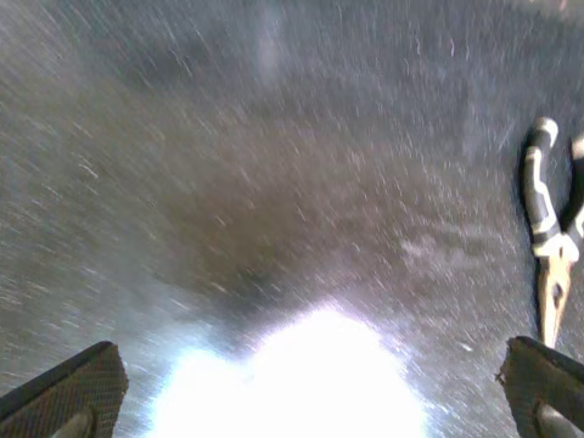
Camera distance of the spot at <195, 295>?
0.283 metres
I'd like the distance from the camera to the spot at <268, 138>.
0.307 metres
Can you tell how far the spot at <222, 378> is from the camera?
0.275 metres
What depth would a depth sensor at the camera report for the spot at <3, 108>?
0.290 metres
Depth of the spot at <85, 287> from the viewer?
0.276 metres
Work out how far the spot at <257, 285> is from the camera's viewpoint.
0.288 metres
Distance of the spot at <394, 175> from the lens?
0.312 metres
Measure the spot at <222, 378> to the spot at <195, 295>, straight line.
0.061 metres
